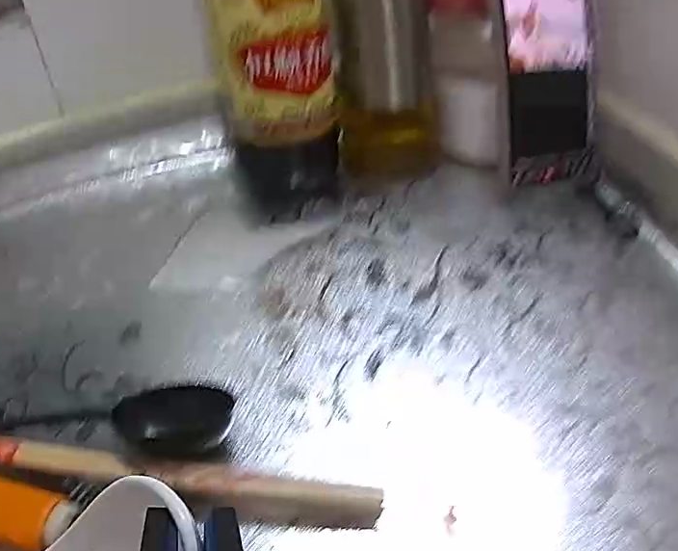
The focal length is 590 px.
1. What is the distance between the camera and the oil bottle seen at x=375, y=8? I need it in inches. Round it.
12 in.
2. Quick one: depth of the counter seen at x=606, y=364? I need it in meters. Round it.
0.24 m.
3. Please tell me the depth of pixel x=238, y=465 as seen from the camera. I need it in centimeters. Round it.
21 cm.
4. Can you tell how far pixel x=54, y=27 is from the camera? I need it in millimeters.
311 mm.
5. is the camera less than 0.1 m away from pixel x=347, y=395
No.
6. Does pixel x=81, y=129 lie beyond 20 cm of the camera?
Yes.
